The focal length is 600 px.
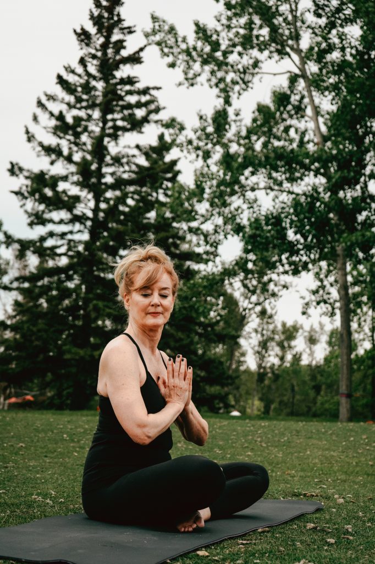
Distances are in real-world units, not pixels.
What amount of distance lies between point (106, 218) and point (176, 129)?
24.3 feet

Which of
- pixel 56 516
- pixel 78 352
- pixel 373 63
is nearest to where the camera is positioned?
pixel 56 516

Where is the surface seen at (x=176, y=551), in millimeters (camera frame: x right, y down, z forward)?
(-63, 1502, 3377)

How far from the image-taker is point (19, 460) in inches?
316

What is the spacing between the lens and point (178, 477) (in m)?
3.71

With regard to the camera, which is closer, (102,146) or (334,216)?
(334,216)

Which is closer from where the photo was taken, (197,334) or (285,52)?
(285,52)

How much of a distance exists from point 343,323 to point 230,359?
100ft

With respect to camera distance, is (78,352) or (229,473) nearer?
(229,473)

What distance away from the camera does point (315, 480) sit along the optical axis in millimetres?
7449

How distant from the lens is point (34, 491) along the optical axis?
5.68 m

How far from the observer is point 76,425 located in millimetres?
13156

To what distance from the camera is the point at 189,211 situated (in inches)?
955

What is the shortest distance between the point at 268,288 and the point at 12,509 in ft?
70.5

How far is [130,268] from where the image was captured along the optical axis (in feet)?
13.9

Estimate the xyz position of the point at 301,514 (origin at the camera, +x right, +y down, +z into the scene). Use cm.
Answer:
(90, 183, 477)

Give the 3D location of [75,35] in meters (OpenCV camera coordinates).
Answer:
(-6.15, -13.53, 33.22)

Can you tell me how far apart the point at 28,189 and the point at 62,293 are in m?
5.70

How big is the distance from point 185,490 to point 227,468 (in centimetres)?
96

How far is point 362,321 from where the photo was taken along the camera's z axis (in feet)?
137

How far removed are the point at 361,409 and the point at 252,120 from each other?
3886 centimetres

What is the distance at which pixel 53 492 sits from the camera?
18.6 feet

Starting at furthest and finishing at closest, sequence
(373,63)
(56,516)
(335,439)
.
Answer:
(373,63), (335,439), (56,516)
